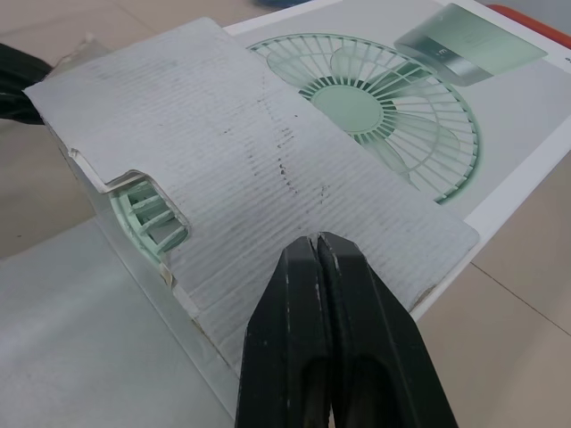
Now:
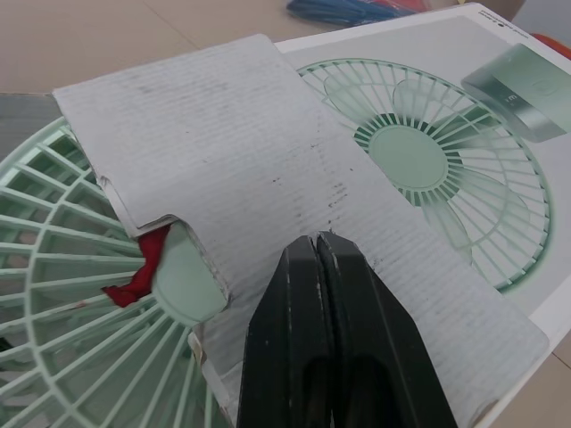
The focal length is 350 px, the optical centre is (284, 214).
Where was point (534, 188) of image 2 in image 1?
[463, 122]
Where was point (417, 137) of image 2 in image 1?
[353, 93]
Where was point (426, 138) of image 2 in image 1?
[361, 93]
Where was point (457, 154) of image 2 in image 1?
[391, 102]
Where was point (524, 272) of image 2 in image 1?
[456, 187]
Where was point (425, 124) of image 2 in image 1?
[360, 82]
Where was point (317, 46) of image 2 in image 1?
[259, 28]
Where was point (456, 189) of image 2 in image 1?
[392, 129]
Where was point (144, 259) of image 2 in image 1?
moved
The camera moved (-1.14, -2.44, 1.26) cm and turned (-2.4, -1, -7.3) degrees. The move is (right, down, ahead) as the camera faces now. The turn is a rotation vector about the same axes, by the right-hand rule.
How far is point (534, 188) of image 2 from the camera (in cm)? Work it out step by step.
Same point in image 1: (463, 122)
Lens distortion: small
Without the rotation = (463, 122) rotated by (2.4, 1, 7.3) degrees = (484, 130)
Disparity in y = 130 - 188 = -58 px
Pixels from centre = 130 - 214 = -84 px
Depth = (focal length * move down - pixels from centre * move ahead) / disparity = (350 * (-2.44) - (-84) * 1.26) / (-58) = (-854 - (-105.84)) / (-58) = -748.16 / (-58) = 12.9 cm
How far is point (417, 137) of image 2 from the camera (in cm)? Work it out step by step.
Same point in image 1: (353, 93)
Lens distortion: small
Without the rotation = (353, 93) rotated by (2.4, 1, 7.3) degrees = (377, 86)
Disparity in y = 86 - 137 = -51 px
Pixels from centre = 86 - 214 = -128 px
Depth = (focal length * move down - pixels from centre * move ahead) / disparity = (350 * (-2.44) - (-128) * 1.26) / (-51) = (-854 - (-161.28)) / (-51) = -692.72 / (-51) = 13.6 cm
